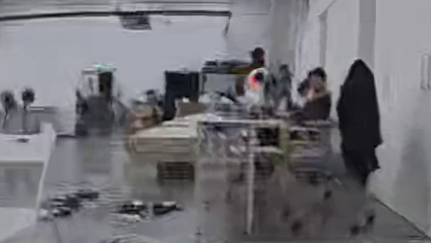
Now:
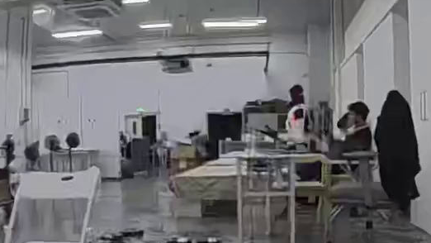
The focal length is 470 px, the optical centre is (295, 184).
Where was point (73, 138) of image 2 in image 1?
[28, 94]
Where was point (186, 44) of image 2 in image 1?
[146, 0]
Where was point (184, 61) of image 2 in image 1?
[143, 18]
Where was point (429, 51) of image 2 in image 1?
[396, 23]
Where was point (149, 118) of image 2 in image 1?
[106, 75]
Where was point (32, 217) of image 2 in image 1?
out of view
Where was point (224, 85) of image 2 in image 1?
[182, 43]
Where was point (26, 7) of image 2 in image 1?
out of view
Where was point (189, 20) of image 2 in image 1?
out of view
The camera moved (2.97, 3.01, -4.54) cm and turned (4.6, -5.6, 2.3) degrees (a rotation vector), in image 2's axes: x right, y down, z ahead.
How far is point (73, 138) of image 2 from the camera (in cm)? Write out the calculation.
Same point in image 1: (28, 94)
Lens distortion: too large to triangulate
Depth ≈ 611.7 cm
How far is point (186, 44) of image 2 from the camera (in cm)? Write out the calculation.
Same point in image 1: (146, 0)
Lens distortion: too large to triangulate
Depth ≈ 637.3 cm
